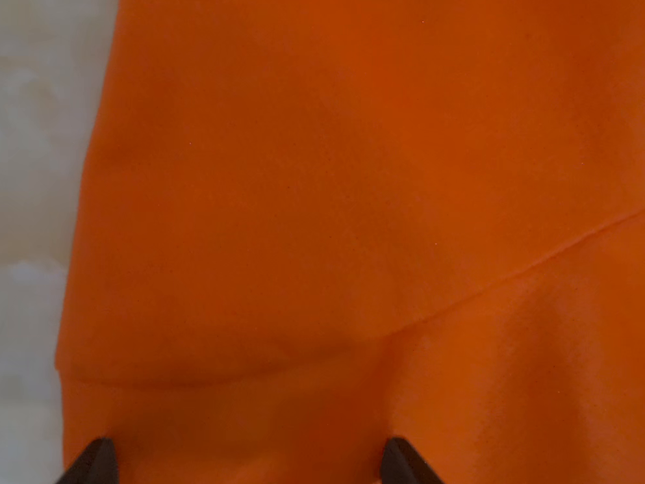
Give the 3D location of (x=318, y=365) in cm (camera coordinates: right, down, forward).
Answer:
(-0.2, 2.5, 9.7)

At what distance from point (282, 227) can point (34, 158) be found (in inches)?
2.40

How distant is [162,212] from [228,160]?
1.8cm

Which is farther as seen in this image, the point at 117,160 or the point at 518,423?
the point at 518,423

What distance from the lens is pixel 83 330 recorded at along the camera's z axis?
8.9 cm

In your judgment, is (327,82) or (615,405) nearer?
(327,82)

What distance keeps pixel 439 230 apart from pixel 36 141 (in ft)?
0.30

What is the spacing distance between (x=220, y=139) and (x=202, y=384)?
0.05 metres

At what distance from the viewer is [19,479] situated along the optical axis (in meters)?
0.10

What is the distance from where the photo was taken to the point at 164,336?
0.09m

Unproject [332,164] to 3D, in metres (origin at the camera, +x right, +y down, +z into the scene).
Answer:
(0.001, -0.015, 0.092)

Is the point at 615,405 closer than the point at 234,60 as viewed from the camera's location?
No

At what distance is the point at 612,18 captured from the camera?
0.306ft

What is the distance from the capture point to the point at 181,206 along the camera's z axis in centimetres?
9.0

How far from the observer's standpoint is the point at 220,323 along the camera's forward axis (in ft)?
0.30

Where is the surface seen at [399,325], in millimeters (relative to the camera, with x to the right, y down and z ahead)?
(15, 16, 98)

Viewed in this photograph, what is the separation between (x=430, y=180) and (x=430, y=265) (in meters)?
0.02

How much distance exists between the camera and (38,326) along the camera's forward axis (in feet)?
0.32

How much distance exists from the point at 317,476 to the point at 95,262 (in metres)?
0.06

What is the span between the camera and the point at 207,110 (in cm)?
8.8

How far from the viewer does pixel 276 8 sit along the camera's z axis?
0.280ft
